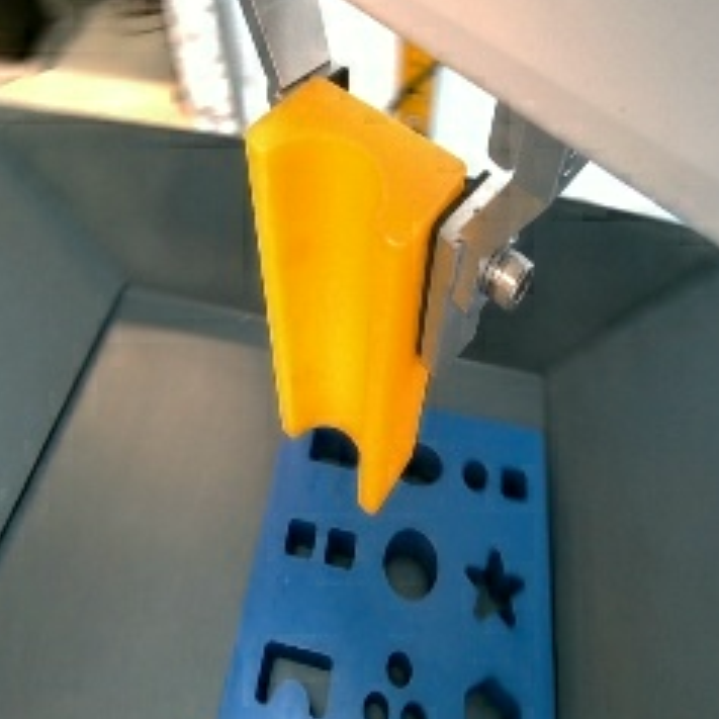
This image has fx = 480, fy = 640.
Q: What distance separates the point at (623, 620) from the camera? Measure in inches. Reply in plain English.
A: The depth of the point at (623, 620) is 14.0 inches.
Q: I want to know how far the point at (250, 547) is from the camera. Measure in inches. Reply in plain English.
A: Along the camera's viewing axis, the point at (250, 547) is 16.7 inches out.
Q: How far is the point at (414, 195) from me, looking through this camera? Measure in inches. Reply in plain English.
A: The picture puts the point at (414, 195) at a depth of 4.3 inches.
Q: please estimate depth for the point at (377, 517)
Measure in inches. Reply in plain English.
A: The point at (377, 517) appears at a camera distance of 15.2 inches.
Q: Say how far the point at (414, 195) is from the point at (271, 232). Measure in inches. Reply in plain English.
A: The point at (414, 195) and the point at (271, 232) are 1.7 inches apart.
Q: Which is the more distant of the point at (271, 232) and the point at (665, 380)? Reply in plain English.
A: Between the point at (271, 232) and the point at (665, 380), the more distant from the lens is the point at (665, 380).
